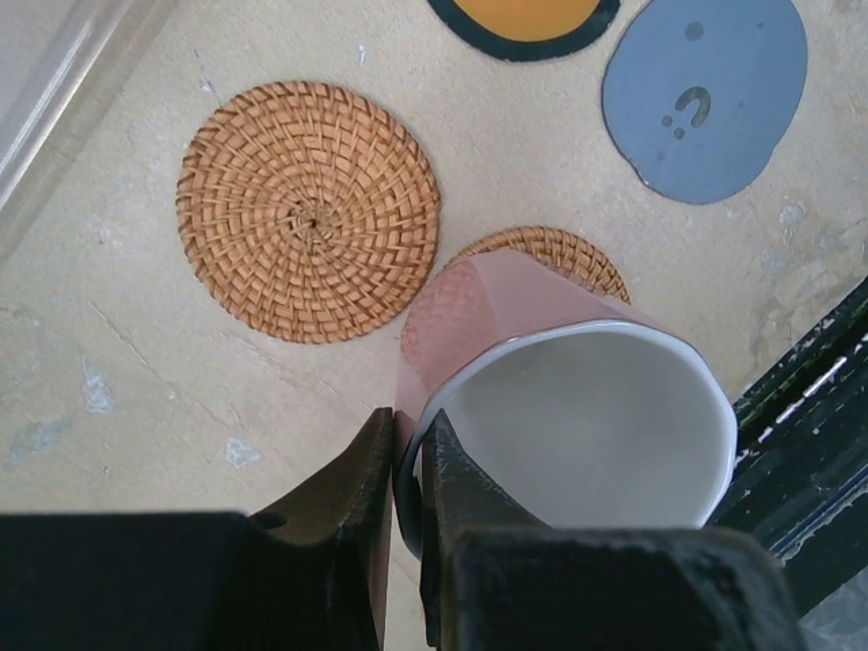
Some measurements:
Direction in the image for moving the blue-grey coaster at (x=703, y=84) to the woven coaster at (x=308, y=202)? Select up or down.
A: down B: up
A: down
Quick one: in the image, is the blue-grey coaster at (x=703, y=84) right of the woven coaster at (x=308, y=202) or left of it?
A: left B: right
B: right
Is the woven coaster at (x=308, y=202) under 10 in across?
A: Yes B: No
A: Yes
